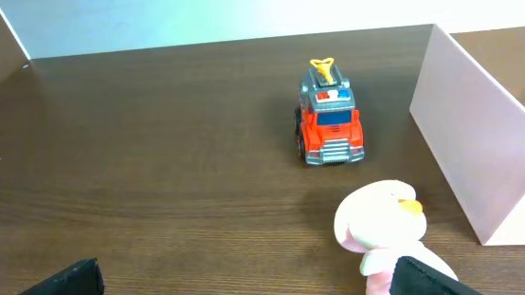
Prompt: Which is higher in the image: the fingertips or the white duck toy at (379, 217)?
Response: the white duck toy at (379, 217)

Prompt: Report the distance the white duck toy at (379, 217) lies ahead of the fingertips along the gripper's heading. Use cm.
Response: 10.6 cm

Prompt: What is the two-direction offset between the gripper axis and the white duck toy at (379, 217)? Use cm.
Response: right 9.1 cm; down 5.5 cm

